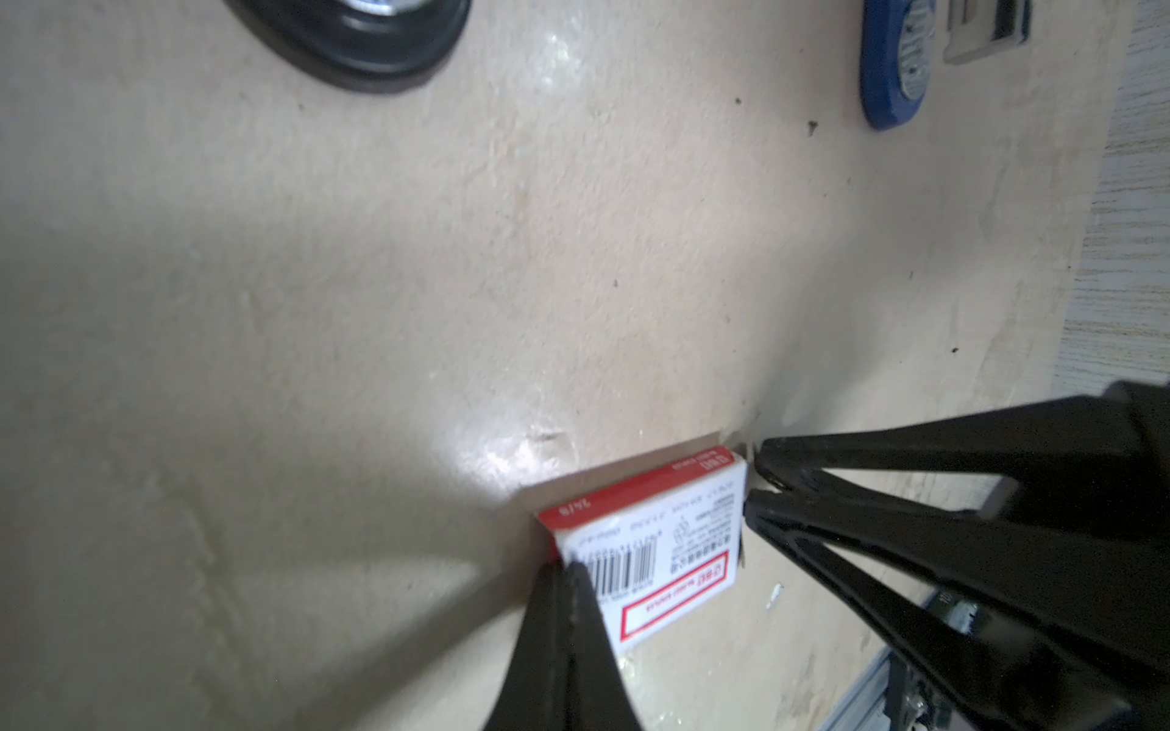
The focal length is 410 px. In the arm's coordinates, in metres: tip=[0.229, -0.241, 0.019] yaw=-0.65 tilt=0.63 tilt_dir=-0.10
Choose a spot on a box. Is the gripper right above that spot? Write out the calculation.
Box: pixel (652, 534)
Going straight down, the gripper lands at: (539, 568)
Error right in the image ≈ 0.027 m
Error up in the image ≈ 0.006 m
Image right, in the arm's axes = (cos(yaw), sin(yaw)) = (cos(-0.65), sin(-0.65)) = (0.796, -0.605)
Image up, in the arm's axes = (-sin(yaw), cos(yaw)) = (0.605, 0.796)
Move = error right × image right + error up × image up = 0.027 × (0.796, -0.605) + 0.006 × (0.605, 0.796) = (0.025, -0.012) m
New position = tip + move = (0.229, -0.241) + (0.025, -0.012) = (0.254, -0.253) m
Length of the move = √(0.025² + (-0.012)²) = 0.028 m
Lined up (within 0.02 m)? 0.028 ≥ 0.02, so no
